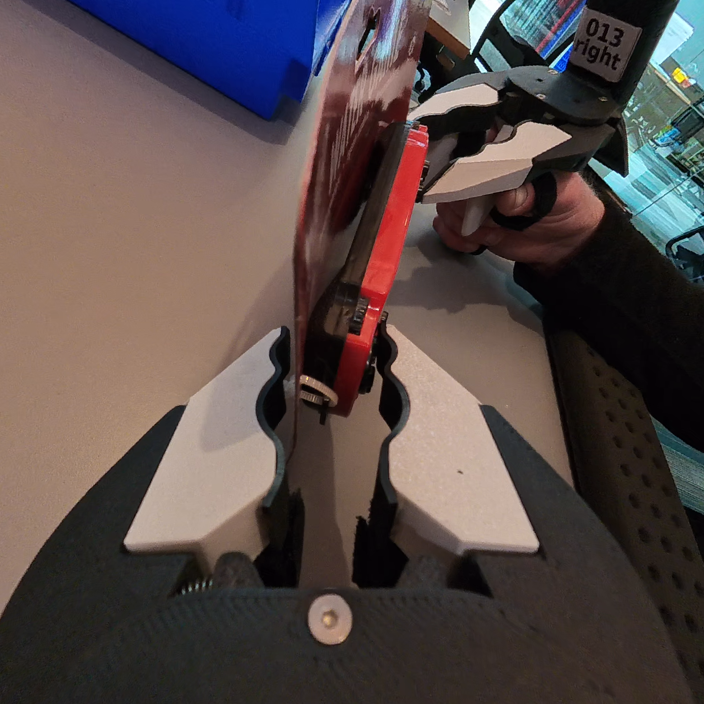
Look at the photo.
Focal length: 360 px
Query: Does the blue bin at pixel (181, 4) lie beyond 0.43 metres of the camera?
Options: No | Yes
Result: No
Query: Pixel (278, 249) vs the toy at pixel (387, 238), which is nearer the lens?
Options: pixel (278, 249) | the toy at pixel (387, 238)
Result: the toy at pixel (387, 238)
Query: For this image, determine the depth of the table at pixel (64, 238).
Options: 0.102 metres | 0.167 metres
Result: 0.167 metres
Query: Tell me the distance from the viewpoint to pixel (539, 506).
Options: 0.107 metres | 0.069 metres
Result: 0.069 metres
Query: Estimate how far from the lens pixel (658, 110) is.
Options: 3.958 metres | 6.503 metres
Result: 3.958 metres
